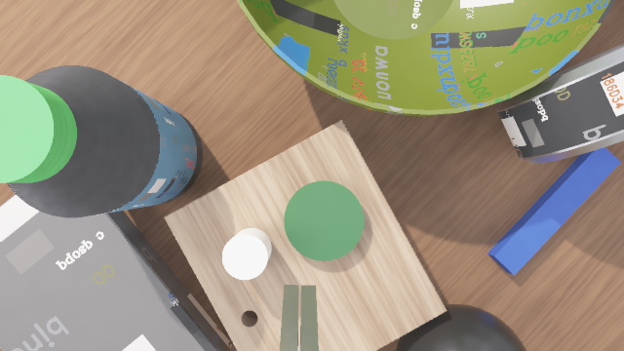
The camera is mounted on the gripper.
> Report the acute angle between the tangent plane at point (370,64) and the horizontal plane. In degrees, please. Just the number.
39
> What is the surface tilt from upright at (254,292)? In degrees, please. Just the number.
90
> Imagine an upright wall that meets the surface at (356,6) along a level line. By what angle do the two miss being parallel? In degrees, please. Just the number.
90
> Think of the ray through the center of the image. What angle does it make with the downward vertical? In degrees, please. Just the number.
1
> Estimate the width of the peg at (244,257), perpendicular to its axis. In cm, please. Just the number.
2
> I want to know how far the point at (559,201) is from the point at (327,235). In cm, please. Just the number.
14
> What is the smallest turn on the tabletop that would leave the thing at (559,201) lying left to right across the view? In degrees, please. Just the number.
46
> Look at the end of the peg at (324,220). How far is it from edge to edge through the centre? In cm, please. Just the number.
4
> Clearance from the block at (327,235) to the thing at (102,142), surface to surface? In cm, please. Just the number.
1
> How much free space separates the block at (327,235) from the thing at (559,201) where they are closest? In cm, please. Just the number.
4
